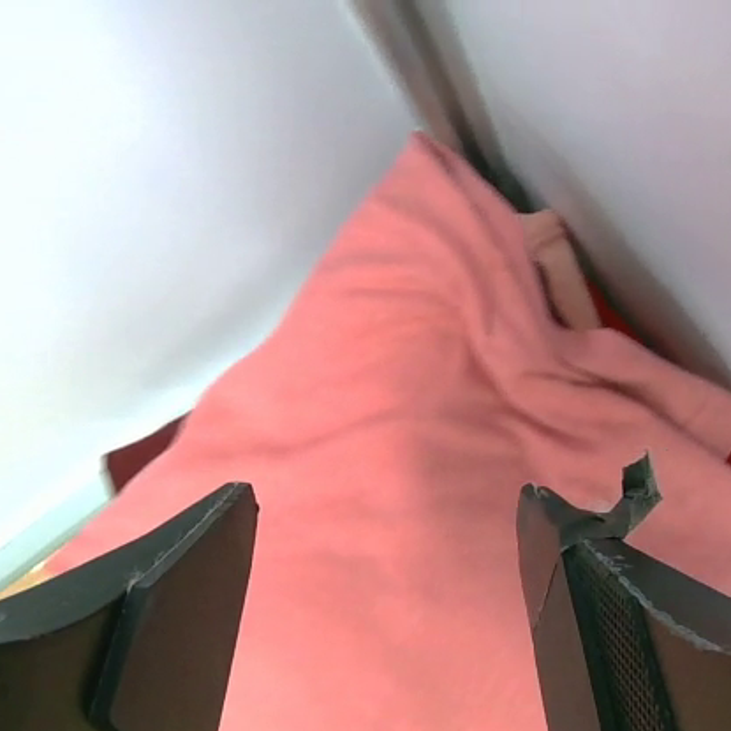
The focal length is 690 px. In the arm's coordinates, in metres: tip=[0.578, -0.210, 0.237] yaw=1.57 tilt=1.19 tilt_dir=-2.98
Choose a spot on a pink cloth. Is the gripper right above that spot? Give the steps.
Pink cloth: pixel (418, 386)
Where the gripper would land: (506, 554)
Offset right in the image ≈ -0.032 m
Offset up in the image ≈ 0.068 m
Image right, in the arm's axes = (cos(yaw), sin(yaw)) = (cos(1.57), sin(1.57)) = (0.001, 1.000)
Image up, in the arm's axes = (-sin(yaw), cos(yaw)) = (-1.000, 0.001)
Move = offset right × image right + offset up × image up = -0.032 × (0.001, 1.000) + 0.068 × (-1.000, 0.001) = (-0.068, -0.032) m
New position = tip + move = (0.578, -0.210) + (-0.068, -0.032) = (0.510, -0.242) m
Length of the move = √((-0.068)² + (-0.032)²) = 0.075 m
Lined up (within 0.02 m)? 0.075 ≥ 0.02, so no
